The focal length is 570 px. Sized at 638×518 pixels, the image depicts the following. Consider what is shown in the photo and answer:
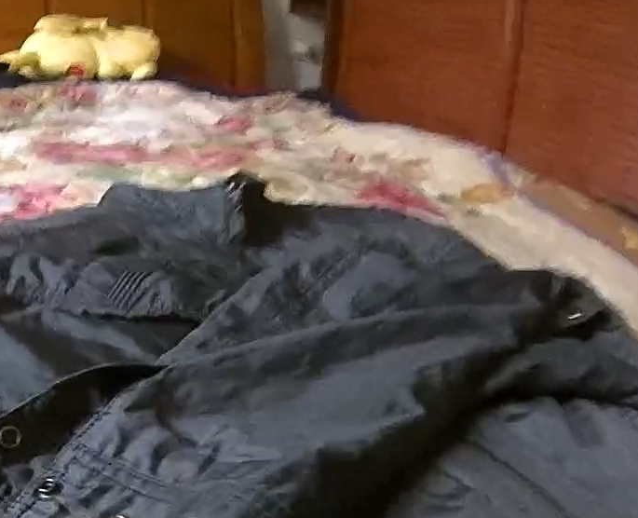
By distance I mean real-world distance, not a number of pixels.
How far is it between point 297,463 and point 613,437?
0.211 m

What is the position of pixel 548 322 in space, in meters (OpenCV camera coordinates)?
(0.165, 0.035, 0.386)

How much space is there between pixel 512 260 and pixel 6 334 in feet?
1.705

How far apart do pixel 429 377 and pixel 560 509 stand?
89mm

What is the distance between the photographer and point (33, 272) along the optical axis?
0.321 meters

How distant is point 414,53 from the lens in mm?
1458

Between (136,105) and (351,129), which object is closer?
(351,129)

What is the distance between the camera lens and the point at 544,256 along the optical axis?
67.6 cm

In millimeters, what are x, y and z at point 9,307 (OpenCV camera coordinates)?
(-168, 22, 282)

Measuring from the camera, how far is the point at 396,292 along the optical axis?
363 mm

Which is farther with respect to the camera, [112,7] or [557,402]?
[112,7]

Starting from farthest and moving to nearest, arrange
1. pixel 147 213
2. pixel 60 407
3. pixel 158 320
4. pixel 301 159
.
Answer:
1. pixel 301 159
2. pixel 147 213
3. pixel 158 320
4. pixel 60 407

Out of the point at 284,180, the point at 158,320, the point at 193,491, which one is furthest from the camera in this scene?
the point at 284,180

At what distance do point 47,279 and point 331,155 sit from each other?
0.740 metres

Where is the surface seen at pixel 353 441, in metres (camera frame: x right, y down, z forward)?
(0.015, 0.067, 0.210)

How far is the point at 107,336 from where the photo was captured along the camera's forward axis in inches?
11.11

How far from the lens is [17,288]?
1.007 ft

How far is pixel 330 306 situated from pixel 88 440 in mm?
178

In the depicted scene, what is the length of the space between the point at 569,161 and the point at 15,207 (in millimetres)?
997

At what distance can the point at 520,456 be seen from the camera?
0.255 m

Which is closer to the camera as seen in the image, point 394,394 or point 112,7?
point 394,394

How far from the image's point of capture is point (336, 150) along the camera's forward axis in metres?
1.062

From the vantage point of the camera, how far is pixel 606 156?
100.0 centimetres
